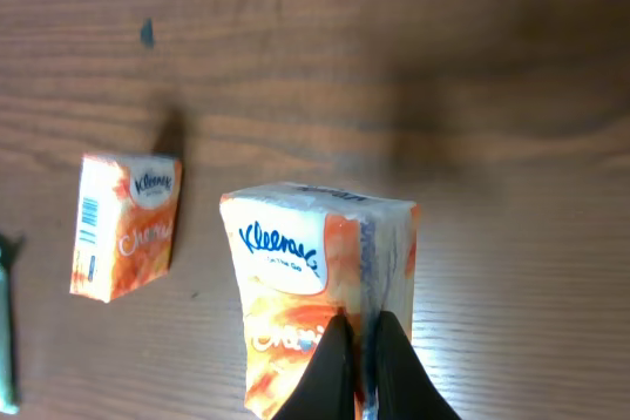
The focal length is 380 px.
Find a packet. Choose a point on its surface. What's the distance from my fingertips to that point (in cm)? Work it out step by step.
Where the fingertips would meet: pixel (355, 347), depth ≈ 9.5 cm
Packet: pixel (129, 189), depth ≈ 19.1 cm
Forward = object depth - fingertip depth = 19.1 - 9.5 = 9.6 cm
Right of the fingertips ≈ -11.4 cm
Down from the fingertips ≈ -4.4 cm
Distance = √(forward² + right² + down²) = √(9.6² + (-11.4)² + (-4.4)²) = 15.5 cm
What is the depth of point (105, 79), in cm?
23.8
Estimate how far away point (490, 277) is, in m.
0.206
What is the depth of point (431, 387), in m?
0.061
